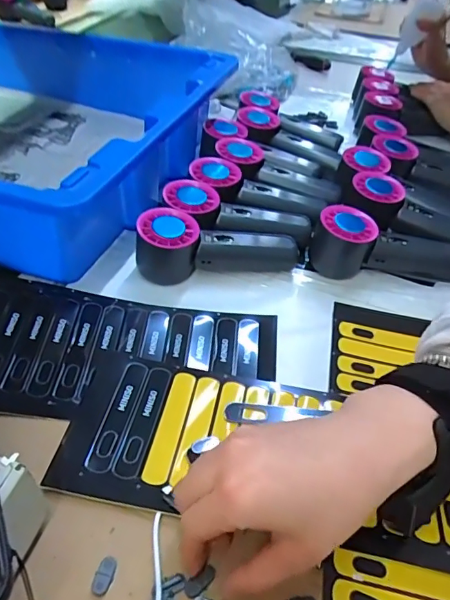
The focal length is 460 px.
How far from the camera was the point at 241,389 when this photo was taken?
0.359m

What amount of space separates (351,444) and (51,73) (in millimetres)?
719

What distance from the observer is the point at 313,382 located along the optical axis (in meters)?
0.389

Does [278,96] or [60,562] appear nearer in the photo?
[60,562]

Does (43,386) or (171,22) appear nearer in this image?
(43,386)

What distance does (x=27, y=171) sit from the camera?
583 mm

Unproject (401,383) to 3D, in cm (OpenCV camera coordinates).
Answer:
(10.0, 4.7, 26.3)

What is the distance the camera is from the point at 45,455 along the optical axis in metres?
0.315

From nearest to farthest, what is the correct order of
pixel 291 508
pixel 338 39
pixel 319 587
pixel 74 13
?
1. pixel 291 508
2. pixel 319 587
3. pixel 338 39
4. pixel 74 13

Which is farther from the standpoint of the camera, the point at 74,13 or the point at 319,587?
the point at 74,13

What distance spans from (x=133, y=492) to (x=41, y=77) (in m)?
0.669

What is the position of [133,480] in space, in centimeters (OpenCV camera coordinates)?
(-6.1, 12.1, 31.2)

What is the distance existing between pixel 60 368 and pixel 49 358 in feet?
0.045

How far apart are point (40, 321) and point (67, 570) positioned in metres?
0.195

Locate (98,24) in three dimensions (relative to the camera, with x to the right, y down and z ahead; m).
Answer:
(-0.312, -0.681, 1.151)

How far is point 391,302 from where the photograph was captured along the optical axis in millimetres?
444

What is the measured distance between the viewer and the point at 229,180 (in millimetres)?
507

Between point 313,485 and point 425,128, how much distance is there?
0.626m

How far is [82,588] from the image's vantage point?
10.11 inches

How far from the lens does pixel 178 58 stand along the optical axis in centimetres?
62.3

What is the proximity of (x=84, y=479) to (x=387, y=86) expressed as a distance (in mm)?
693

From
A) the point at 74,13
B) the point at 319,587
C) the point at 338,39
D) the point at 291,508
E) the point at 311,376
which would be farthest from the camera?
the point at 74,13

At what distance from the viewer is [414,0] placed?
1.208 meters
